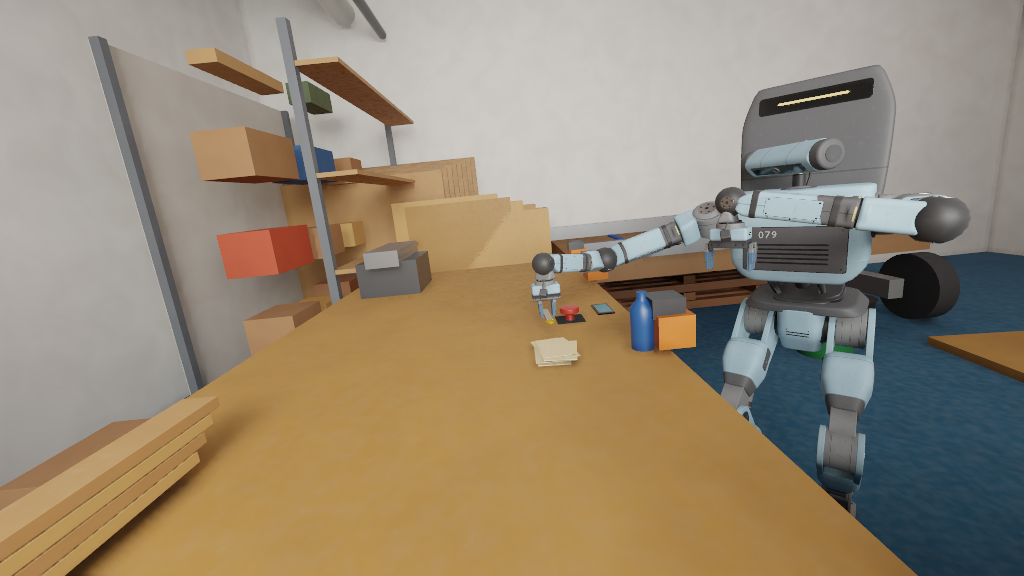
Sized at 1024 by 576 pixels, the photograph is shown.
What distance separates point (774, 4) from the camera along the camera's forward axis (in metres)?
4.91

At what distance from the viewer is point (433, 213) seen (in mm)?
4340

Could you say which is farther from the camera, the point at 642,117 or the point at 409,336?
the point at 642,117

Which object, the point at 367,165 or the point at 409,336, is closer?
the point at 409,336

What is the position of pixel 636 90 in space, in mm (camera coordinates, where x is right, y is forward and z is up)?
(1516, 5073, 2404)

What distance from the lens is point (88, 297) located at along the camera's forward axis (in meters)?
2.75

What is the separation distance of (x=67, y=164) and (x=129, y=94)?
1.954 feet

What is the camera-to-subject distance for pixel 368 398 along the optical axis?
1.14m

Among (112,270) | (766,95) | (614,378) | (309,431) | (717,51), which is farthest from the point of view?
(717,51)

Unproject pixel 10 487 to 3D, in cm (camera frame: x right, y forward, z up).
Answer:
(-210.2, 174.7, -83.6)

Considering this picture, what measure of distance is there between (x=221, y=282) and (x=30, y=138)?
1.38 metres

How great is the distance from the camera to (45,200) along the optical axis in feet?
8.36

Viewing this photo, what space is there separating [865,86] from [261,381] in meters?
2.14

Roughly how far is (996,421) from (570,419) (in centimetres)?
265.0

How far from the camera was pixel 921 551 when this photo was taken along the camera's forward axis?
1470 mm

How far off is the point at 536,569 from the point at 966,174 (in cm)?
779.0

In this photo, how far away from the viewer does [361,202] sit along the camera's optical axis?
4600mm

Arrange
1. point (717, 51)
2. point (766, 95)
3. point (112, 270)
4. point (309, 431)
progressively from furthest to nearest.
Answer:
point (717, 51) > point (112, 270) > point (766, 95) > point (309, 431)

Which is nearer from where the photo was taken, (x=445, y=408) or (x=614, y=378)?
(x=445, y=408)

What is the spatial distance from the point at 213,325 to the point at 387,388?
9.672 ft

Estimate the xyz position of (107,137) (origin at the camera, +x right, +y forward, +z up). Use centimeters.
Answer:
(-290.9, 299.7, 108.2)

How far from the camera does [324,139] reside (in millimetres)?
5109

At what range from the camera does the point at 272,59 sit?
490.6 cm
